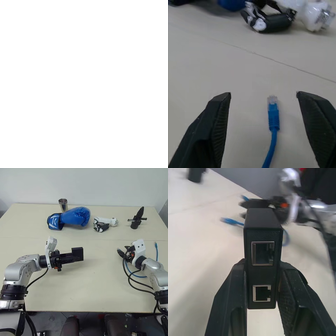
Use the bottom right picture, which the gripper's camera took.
**Distance of the small black box at pixel (262,259) from the lens in inches? Tell me briefly.**
3.0 inches, roughly.

**What is the distance between the camera and the point at (303,268) in inches? Answer in a sentence.**
Its depth is about 14.2 inches.

**How far back from the lens is the point at (305,284) in inches? Answer in a sentence.**
It's roughly 2.7 inches from the lens.

**Check whether the distance from the camera to the point at (278,298) is below 2 inches.**
no

**Not the pixel distance, the real one: how far is the point at (303,268) from the point at (300,291) in inches? Answer in a sentence.**
I'd say 12.5 inches.

**What is the true 3D distance from the small black box at pixel (262,259) to the point at (278,298) in inches? Tell me briefly.**
Around 1.0 inches, point to point.

